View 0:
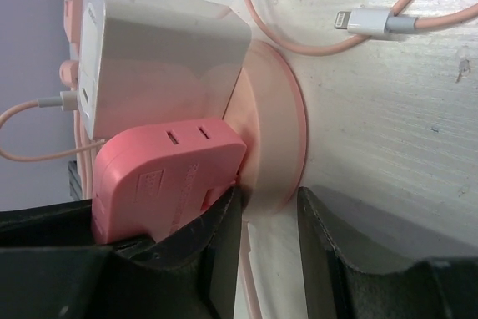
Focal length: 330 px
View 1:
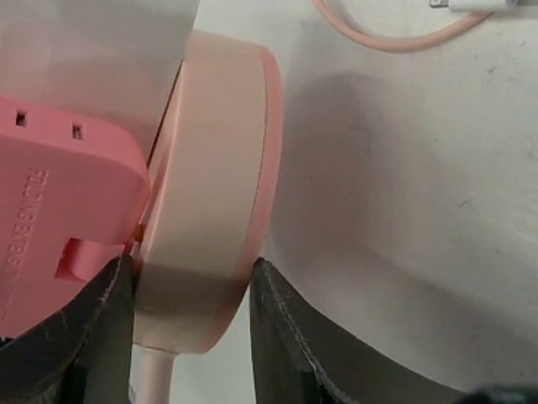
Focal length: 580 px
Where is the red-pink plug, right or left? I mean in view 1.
left
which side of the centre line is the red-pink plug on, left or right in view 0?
left
